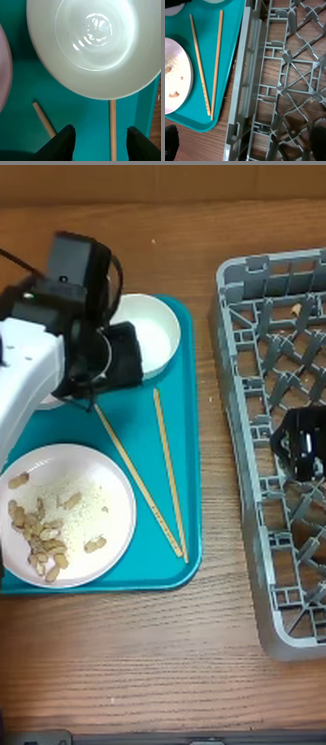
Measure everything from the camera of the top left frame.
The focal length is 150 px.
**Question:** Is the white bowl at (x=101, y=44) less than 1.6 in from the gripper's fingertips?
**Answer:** nope

